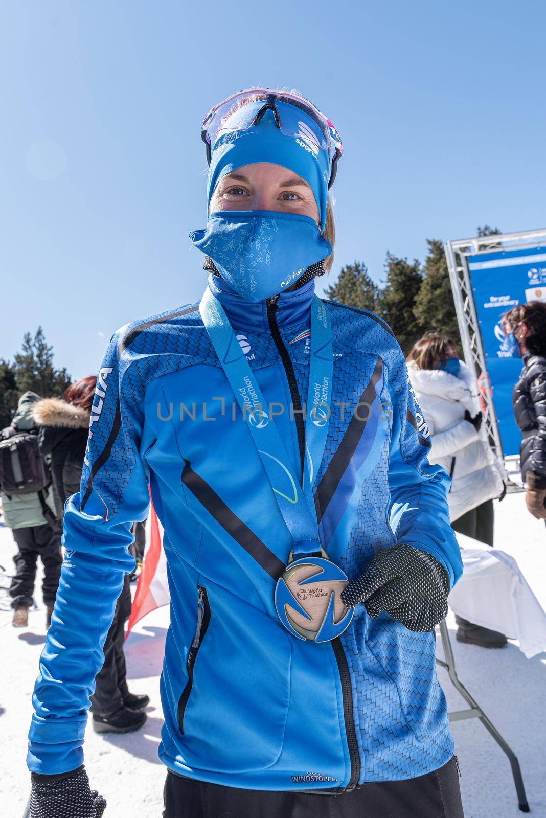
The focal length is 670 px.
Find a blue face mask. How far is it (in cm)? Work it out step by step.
Position in the image: (260, 249)
Edge pixels: (193, 243), (330, 251)
Span in the image = √((330 − 193)² + (251 − 243)²) = 137 px
Real span ≈ 16.2 cm
Depth = focal length × real span / span in the image = 670 × 16.2 / 137 = 79.2 cm
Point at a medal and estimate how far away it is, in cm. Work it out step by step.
Position in the image: (293, 497)
Edge pixels: (209, 291), (324, 640)
Span in the image = √((324 − 209)² + (640 − 291)²) = 367 px
Real span ≈ 37.9 cm
Depth = focal length × real span / span in the image = 670 × 37.9 / 367 = 69.2 cm
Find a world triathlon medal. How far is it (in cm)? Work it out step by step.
Position in the image: (312, 599)
Edge pixels: (302, 557), (323, 641)
Span in the image = √((323 − 302)² + (641 − 557)²) = 87 px
Real span ≈ 8.6 cm
Depth = focal length × real span / span in the image = 670 × 8.6 / 87 = 66.2 cm
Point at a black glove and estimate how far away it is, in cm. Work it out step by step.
Position in the image: (402, 587)
Edge pixels: (349, 583), (447, 595)
Span in the image = √((447 − 349)² + (595 − 583)²) = 99 px
Real span ≈ 10.3 cm
Depth = focal length × real span / span in the image = 670 × 10.3 / 99 = 69.7 cm
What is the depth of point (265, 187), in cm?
81.6
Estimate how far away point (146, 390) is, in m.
0.74
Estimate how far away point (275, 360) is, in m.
0.76
